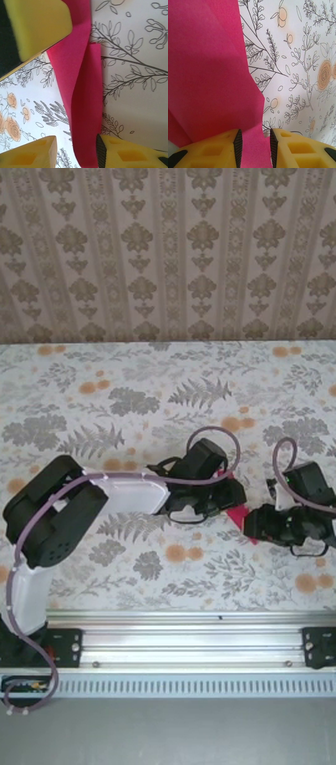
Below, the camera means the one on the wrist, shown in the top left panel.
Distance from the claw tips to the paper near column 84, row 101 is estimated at 27 mm.
